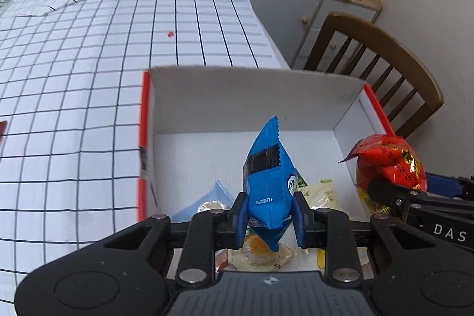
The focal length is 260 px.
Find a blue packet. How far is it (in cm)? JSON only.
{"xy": [269, 172], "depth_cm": 13.5}
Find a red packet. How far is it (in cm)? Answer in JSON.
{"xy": [383, 156], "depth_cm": 18.2}
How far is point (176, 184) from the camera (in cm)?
29.1
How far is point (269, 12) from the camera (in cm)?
77.3
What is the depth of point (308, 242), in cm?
10.0
